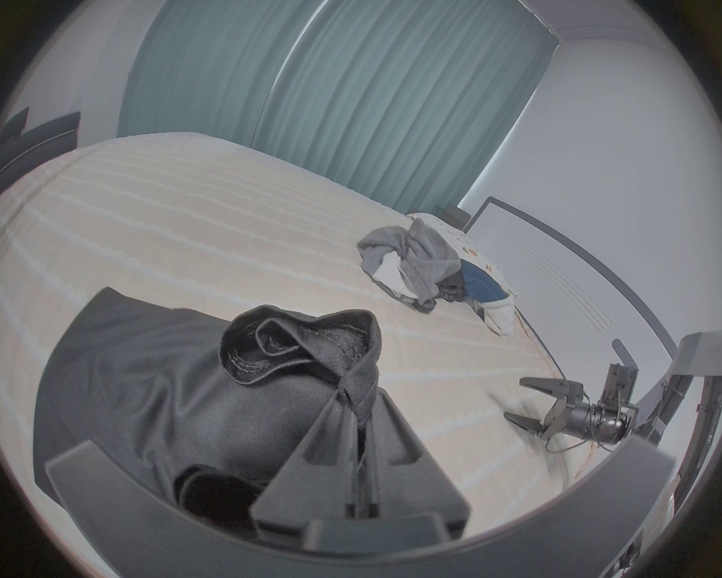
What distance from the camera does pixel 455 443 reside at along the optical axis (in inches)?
7.48

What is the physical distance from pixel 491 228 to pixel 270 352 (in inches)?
55.01

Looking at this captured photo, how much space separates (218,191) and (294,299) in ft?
1.183

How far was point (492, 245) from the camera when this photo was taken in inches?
41.43

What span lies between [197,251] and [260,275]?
10.1 centimetres

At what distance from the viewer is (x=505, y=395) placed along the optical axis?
30.7 cm

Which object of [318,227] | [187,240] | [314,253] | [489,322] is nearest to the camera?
[187,240]

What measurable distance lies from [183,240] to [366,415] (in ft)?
1.067

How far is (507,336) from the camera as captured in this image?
1.774 feet

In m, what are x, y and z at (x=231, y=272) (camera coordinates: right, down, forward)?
(-0.170, -0.022, 0.231)

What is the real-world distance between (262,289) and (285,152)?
143.5cm

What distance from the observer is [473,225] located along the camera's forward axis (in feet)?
4.095

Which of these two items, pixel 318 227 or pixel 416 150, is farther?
pixel 416 150

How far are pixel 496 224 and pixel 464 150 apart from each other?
28.07 inches

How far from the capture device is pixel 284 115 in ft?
3.351

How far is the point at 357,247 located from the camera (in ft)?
1.563

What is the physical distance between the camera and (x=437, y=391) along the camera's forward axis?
0.808 feet

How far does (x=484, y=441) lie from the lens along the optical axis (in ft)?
0.676

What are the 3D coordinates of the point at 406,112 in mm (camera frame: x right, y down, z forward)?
(332, -1247, 1064)

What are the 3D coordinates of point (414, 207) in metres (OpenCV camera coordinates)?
(0.469, -0.701, 1.575)

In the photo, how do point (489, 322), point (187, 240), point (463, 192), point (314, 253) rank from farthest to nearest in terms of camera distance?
point (463, 192)
point (489, 322)
point (314, 253)
point (187, 240)

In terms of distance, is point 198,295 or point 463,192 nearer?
point 198,295
